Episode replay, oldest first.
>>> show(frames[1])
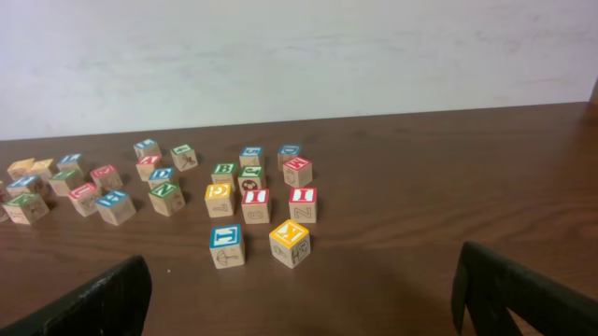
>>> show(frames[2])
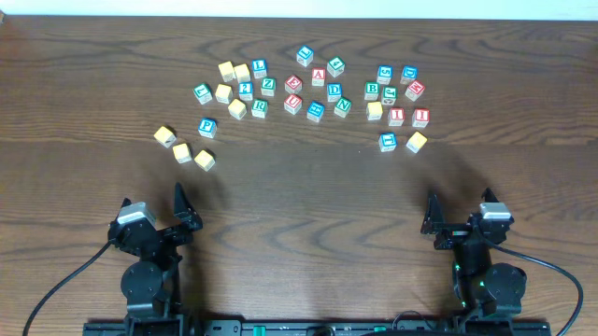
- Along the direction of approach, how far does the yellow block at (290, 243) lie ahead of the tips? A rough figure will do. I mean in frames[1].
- 16 centimetres
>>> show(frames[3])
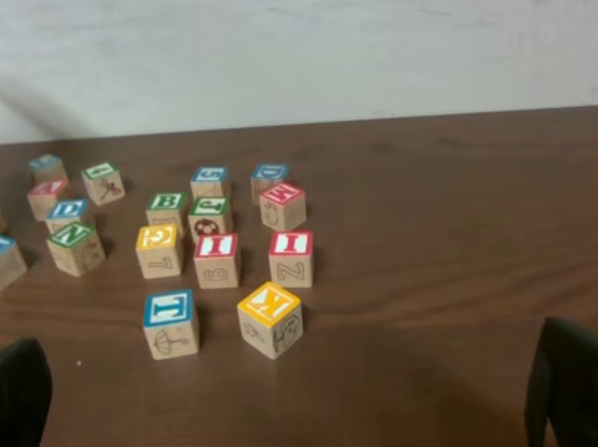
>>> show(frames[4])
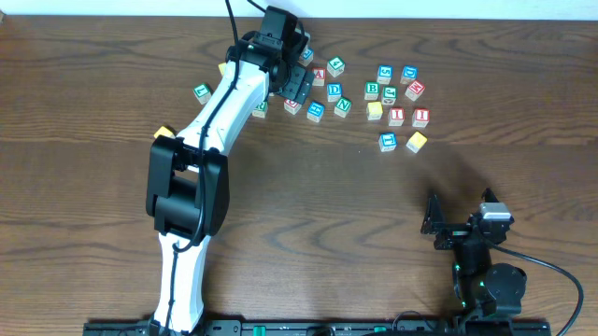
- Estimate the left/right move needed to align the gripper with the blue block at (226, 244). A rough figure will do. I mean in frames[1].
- Left by 7 centimetres
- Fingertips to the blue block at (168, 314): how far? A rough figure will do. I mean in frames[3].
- 22 centimetres
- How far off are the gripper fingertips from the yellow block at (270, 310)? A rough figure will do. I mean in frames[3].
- 21 centimetres
